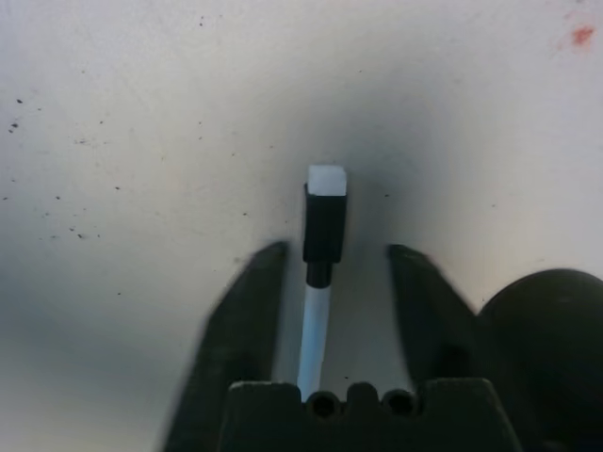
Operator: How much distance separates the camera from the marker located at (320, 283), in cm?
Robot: 12.6 cm
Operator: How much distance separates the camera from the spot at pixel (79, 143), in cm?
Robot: 10.8 cm
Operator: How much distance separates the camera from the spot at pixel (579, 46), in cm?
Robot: 10.7 cm
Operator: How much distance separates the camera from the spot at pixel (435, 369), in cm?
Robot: 8.1 cm
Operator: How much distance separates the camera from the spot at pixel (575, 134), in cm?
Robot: 11.8 cm
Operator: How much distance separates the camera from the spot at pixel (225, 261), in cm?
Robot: 12.8 cm
